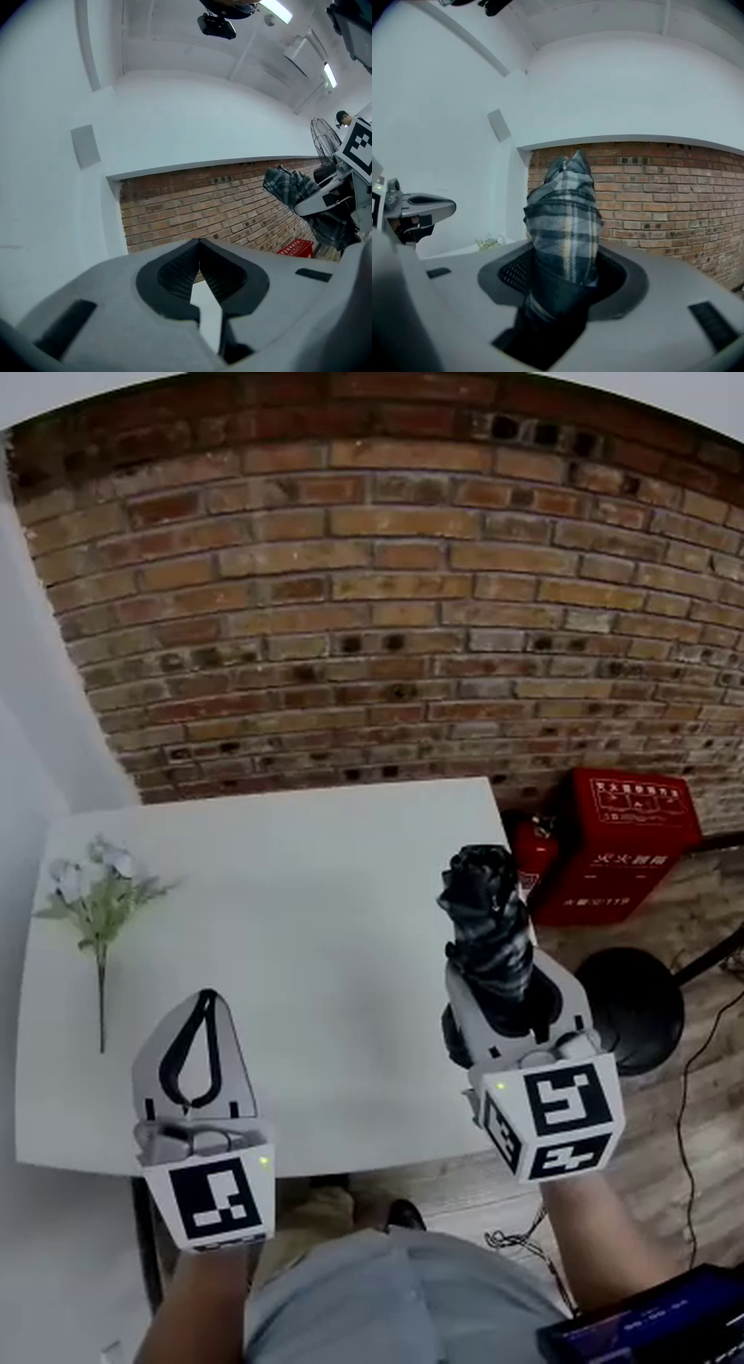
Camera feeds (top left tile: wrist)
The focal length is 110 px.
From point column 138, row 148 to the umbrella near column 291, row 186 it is 30.4 inches.
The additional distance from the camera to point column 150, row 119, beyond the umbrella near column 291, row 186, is 24.5 inches.
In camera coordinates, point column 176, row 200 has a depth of 30.2 inches.
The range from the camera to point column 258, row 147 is 34.7 inches.
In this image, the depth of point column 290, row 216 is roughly 33.7 inches.
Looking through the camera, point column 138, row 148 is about 26.7 inches away.
